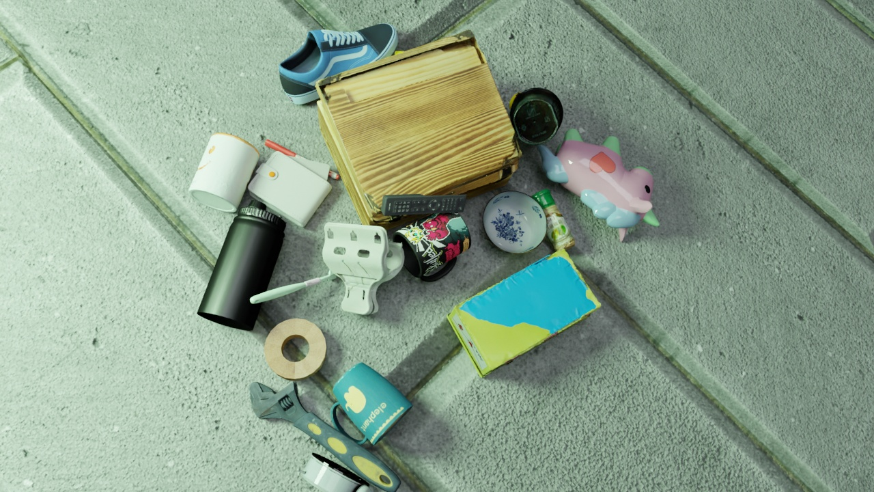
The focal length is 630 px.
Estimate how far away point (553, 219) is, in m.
1.075
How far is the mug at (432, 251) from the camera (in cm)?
102.0
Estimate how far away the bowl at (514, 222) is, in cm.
108.1
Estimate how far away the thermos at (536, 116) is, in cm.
106.9
